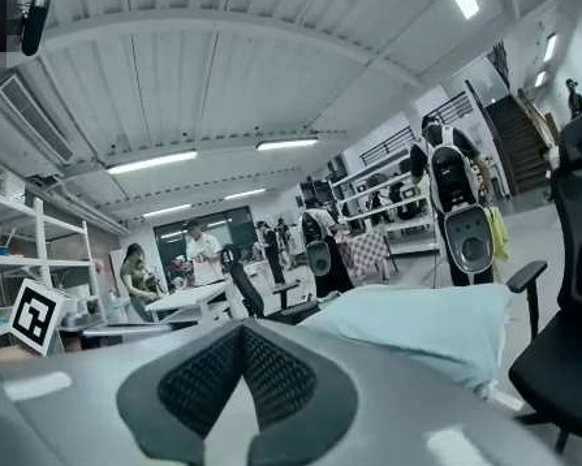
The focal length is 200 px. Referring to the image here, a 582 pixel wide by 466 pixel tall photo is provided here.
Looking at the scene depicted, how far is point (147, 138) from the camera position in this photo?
6.586 feet

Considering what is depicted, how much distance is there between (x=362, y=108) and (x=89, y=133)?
4404 millimetres

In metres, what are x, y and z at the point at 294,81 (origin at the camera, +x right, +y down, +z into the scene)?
(0.138, -1.919, 2.150)

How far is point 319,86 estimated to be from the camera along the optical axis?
2.410m

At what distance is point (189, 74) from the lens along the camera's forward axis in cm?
143.8

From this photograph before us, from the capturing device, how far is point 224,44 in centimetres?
128.2

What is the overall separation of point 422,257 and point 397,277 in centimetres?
87.9

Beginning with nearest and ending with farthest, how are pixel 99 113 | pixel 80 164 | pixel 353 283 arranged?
pixel 99 113, pixel 80 164, pixel 353 283

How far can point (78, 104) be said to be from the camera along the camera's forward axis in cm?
96.7

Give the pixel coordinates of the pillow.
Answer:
[418,327]

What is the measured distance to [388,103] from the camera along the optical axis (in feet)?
10.973

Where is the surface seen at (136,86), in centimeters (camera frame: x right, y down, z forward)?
(-141.3, -144.1, 122.0)

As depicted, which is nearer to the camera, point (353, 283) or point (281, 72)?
point (281, 72)

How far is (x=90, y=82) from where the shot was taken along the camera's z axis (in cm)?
87.5

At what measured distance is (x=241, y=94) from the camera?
6.708 feet

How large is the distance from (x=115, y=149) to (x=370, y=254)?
388.1 cm

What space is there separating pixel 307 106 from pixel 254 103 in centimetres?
94.8

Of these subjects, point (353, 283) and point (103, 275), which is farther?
point (353, 283)
